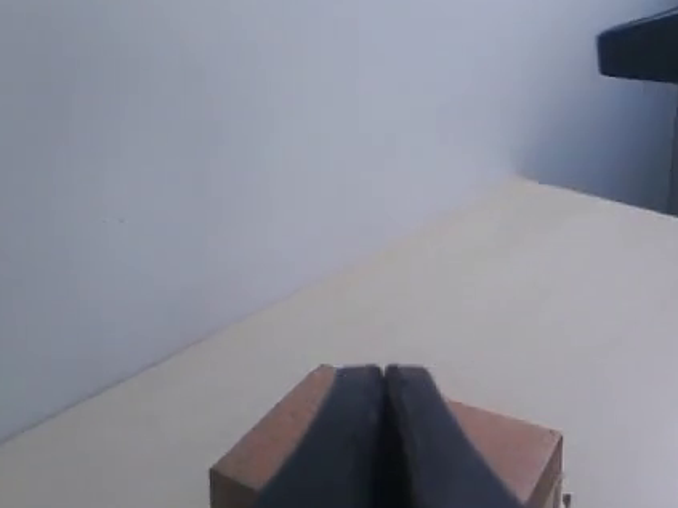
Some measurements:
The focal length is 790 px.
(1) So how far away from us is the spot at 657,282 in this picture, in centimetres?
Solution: 87.1 cm
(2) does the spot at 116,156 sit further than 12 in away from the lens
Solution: yes
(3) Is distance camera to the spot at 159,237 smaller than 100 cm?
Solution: yes
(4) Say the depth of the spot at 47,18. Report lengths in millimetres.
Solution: 635 mm
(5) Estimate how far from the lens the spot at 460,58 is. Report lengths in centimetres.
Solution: 100.2 cm
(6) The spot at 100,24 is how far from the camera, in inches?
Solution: 26.2 in
